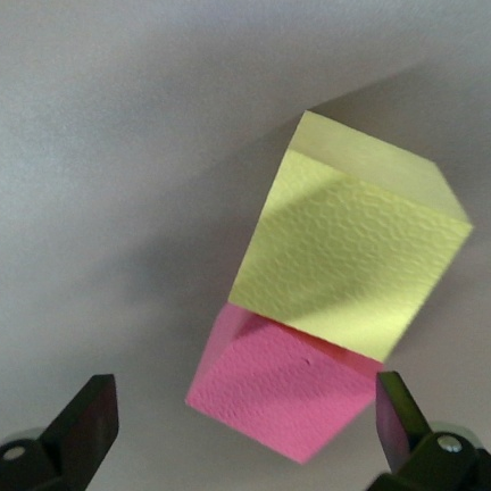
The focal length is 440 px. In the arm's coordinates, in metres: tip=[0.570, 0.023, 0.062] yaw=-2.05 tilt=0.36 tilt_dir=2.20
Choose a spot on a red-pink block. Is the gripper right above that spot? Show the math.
Red-pink block: pixel (280, 388)
Going straight down, the gripper lands at: (252, 363)
Offset right in the image ≈ 0.011 m
Offset up in the image ≈ -0.011 m
Image right, in the arm's axes = (cos(yaw), sin(yaw)) = (cos(-2.05), sin(-2.05)) = (-0.461, -0.887)
Image up, in the arm's axes = (-sin(yaw), cos(yaw)) = (0.887, -0.461)
Move = offset right × image right + offset up × image up = 0.011 × (-0.461, -0.887) + (-0.011) × (0.887, -0.461) = (-0.015, -0.005) m
Goal = tip + move = (0.570, 0.023) + (-0.015, -0.005) = (0.555, 0.018) m
Length of the move = √((-0.015)² + (-0.005)²) = 0.016 m
Lined up (within 0.02 m)? 0.016 < 0.02, so yes
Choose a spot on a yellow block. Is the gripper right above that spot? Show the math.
Yellow block: pixel (352, 236)
Going straight down, the gripper lands at: (252, 363)
Offset right in the image ≈ 0.035 m
Offset up in the image ≈ 0.060 m
Image right, in the arm's axes = (cos(yaw), sin(yaw)) = (cos(-2.05), sin(-2.05)) = (-0.461, -0.887)
Image up, in the arm's axes = (-sin(yaw), cos(yaw)) = (0.887, -0.461)
Move = offset right × image right + offset up × image up = 0.035 × (-0.461, -0.887) + 0.060 × (0.887, -0.461) = (0.037, -0.059) m
Goal = tip + move = (0.570, 0.023) + (0.037, -0.059) = (0.607, -0.036) m
Length of the move = √(0.037² + (-0.059)²) = 0.070 m
Lined up (within 0.02 m)? 0.070 ≥ 0.02, so no
